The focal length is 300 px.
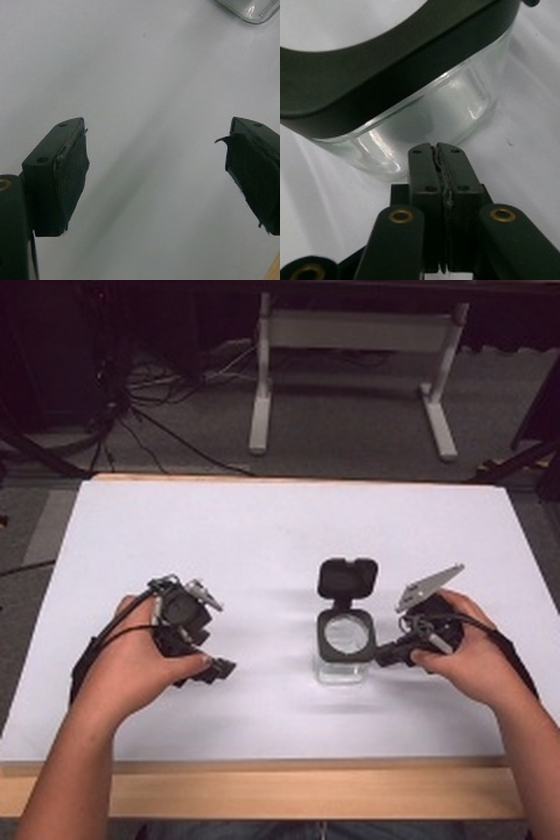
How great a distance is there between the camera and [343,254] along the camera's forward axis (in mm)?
134

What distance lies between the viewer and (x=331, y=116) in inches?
2.57

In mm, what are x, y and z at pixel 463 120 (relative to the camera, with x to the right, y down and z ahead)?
(21, -9, 144)

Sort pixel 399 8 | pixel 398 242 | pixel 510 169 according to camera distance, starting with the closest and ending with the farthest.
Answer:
pixel 398 242
pixel 510 169
pixel 399 8

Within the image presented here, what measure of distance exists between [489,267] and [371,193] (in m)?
0.083

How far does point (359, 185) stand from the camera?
143 mm

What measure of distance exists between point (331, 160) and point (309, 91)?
0.092 m

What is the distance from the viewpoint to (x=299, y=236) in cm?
14.0

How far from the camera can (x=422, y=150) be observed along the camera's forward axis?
0.337 ft

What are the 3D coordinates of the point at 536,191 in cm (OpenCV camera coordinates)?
(5.1, 2.3, 13.1)

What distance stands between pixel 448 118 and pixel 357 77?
8.7 cm

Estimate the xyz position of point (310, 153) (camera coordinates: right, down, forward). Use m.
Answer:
(-0.058, 0.007, 0.152)

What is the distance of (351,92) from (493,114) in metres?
0.096

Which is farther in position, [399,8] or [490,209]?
[399,8]

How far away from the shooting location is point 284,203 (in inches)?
5.75

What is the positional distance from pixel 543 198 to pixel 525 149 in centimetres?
2.3

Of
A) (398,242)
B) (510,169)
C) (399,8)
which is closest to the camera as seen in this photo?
(398,242)

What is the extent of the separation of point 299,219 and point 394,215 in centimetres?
9.2

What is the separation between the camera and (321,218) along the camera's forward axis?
0.463ft

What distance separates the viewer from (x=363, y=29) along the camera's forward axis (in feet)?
0.562

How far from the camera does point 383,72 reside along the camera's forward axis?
0.205 feet

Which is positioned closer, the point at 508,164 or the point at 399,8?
the point at 508,164
